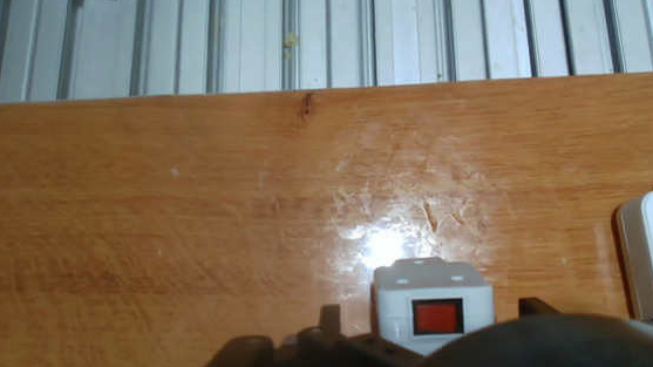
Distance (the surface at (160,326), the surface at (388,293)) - 14.1 centimetres.
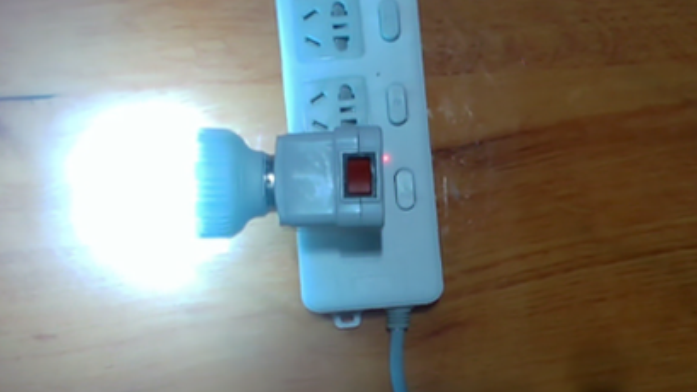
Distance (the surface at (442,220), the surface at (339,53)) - 10.2 centimetres.
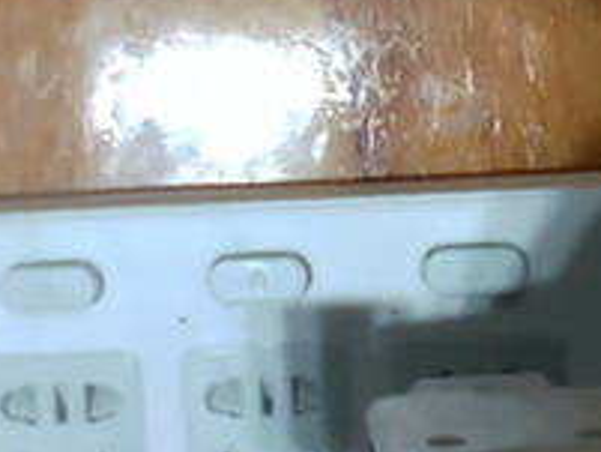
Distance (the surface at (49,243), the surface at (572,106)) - 11.5 centimetres.
